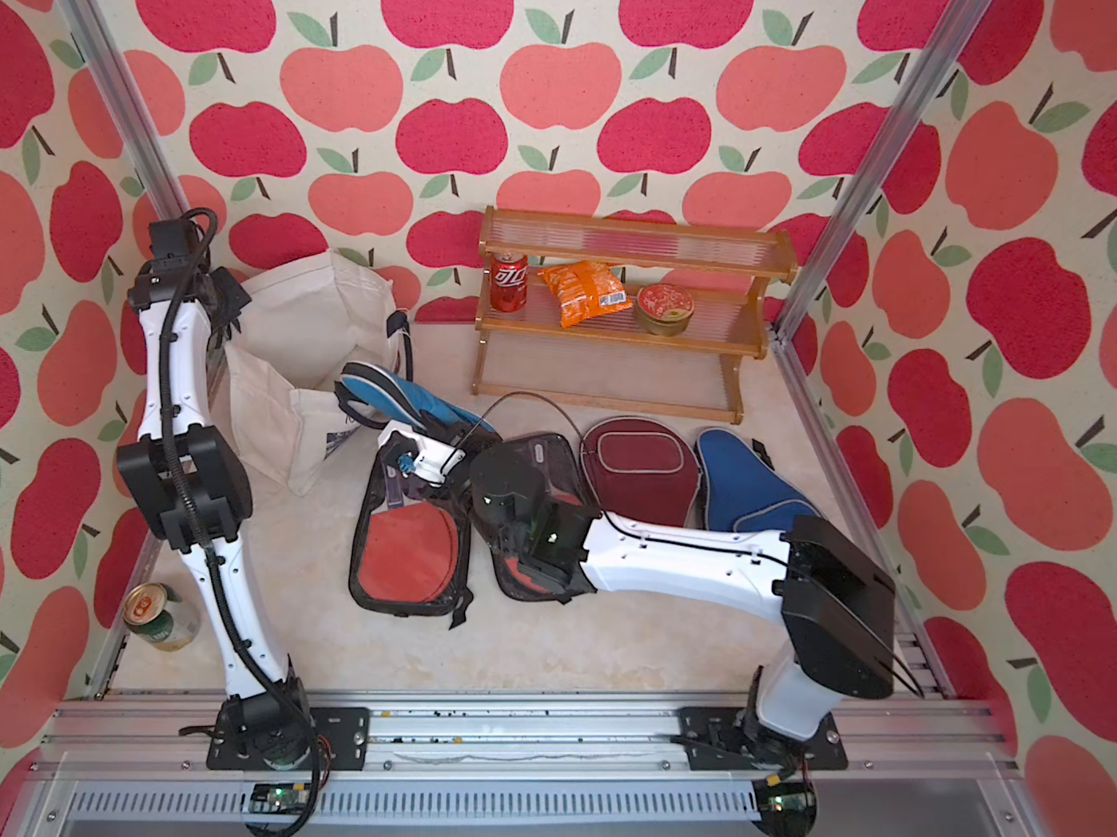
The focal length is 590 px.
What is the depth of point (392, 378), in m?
0.69
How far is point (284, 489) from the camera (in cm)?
98.3
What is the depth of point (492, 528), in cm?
58.6
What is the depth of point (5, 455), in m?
0.68
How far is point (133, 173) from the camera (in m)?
0.96
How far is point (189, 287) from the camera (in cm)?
66.7
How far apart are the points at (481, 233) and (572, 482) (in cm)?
43.3
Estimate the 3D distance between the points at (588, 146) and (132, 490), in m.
0.84
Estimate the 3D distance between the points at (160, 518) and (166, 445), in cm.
9.9
